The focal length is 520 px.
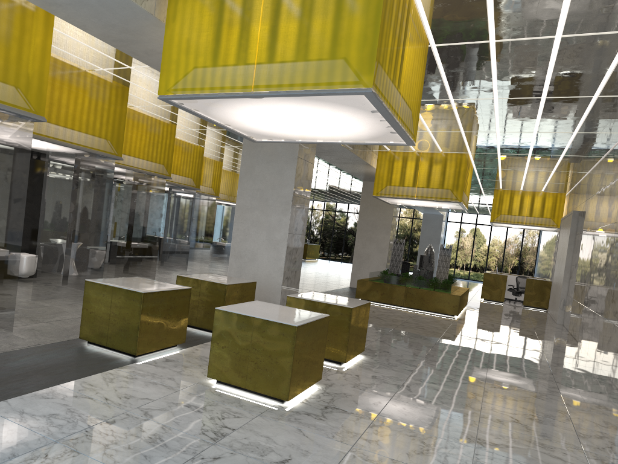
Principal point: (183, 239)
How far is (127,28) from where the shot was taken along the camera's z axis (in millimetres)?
8320

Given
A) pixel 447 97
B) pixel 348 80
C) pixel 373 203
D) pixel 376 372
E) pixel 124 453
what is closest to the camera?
pixel 124 453

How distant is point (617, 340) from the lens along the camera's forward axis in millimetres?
11097

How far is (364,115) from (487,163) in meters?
15.5

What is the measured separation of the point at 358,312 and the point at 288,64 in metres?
5.42

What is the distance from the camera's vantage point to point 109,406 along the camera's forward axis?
6.37 metres

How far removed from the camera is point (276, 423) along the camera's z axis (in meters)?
6.44

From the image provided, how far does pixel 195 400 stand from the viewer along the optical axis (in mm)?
6947

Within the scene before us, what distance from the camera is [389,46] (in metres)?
6.46

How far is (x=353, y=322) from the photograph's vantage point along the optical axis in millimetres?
9762

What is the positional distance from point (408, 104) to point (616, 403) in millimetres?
6873

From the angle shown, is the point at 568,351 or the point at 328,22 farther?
the point at 568,351

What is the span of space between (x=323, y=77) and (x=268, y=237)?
25.3ft

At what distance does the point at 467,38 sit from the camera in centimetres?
846

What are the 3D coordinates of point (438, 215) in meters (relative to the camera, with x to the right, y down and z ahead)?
(21.88, -2.10, 44.25)

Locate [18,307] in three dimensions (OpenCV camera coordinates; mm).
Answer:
(-3742, 1520, 11631)

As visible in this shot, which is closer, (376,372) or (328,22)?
(328,22)

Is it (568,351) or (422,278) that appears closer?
(568,351)

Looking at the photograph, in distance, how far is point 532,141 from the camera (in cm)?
1542

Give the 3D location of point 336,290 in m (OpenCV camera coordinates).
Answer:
(6.91, 2.31, 23.36)

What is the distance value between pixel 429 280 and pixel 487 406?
1245 cm

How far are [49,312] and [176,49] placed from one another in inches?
259

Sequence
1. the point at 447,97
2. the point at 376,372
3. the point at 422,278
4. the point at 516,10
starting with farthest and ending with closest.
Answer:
the point at 422,278 → the point at 447,97 → the point at 376,372 → the point at 516,10
